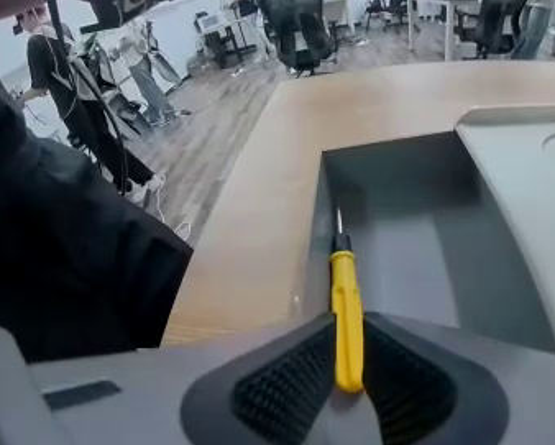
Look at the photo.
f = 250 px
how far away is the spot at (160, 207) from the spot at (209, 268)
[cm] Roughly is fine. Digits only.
173
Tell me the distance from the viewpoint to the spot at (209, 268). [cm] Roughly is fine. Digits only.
25
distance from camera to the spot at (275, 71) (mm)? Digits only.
3039
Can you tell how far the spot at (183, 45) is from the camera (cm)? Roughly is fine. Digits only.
386
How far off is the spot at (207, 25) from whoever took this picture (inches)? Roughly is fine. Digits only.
143
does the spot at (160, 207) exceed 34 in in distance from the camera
yes
